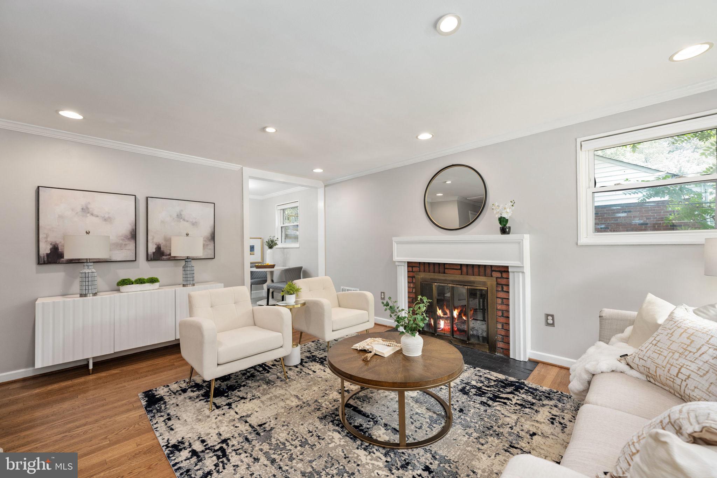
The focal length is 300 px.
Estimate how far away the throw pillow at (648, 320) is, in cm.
189.3
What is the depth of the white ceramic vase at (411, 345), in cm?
211.7
